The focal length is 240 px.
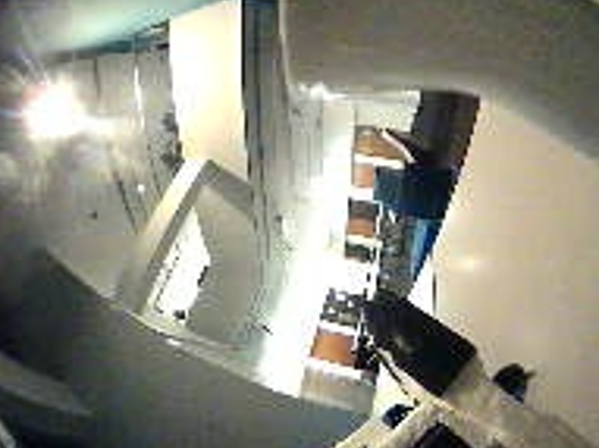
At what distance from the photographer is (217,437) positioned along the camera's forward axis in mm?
1719

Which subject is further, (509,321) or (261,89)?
(261,89)

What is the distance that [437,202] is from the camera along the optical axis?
5.329ft

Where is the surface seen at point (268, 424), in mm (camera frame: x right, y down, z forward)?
(-326, 1843, 1763)

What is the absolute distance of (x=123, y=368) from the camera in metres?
2.210

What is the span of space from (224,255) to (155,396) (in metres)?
2.825

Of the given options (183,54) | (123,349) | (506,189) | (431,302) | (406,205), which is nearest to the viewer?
(506,189)

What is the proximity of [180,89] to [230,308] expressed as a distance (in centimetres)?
401.1

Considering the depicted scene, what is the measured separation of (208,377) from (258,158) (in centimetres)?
320.0

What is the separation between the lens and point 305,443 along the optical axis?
5.295 feet

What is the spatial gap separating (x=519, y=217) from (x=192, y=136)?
14.709ft

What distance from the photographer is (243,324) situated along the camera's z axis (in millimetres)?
4114

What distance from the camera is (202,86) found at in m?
3.299

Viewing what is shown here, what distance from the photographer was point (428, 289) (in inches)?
27.07

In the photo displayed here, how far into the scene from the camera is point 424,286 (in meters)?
0.738

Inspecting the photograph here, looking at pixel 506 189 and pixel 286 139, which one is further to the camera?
pixel 286 139

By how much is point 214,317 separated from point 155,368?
2.062 meters

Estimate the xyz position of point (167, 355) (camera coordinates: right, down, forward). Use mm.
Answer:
(-1512, 1466, 2278)

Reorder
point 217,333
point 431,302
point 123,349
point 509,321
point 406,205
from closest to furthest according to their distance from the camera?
point 509,321
point 431,302
point 406,205
point 123,349
point 217,333

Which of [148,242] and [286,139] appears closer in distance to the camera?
[148,242]

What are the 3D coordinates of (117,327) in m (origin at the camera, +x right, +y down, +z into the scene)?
(-2.434, 1.339, 2.535)

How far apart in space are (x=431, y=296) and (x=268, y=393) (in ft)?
6.672

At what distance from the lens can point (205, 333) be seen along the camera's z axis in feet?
13.640
